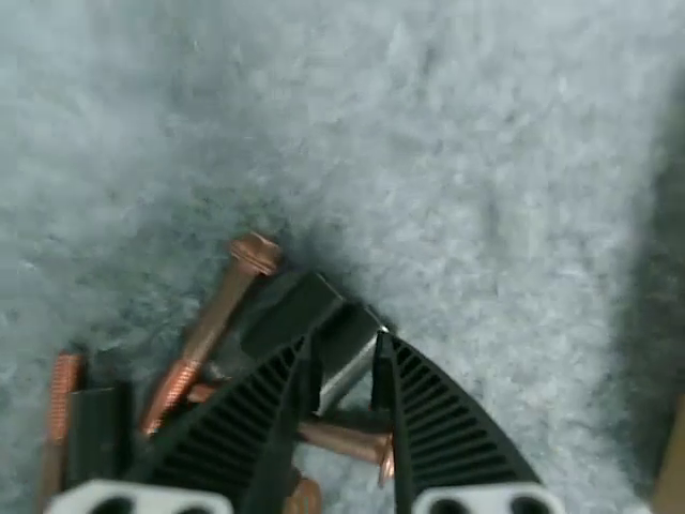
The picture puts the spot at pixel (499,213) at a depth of 6.3 in.
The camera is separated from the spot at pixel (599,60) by 6.6 in.
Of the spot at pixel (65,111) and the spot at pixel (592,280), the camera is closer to the spot at pixel (592,280).
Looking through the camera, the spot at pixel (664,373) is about 5.8 in away.
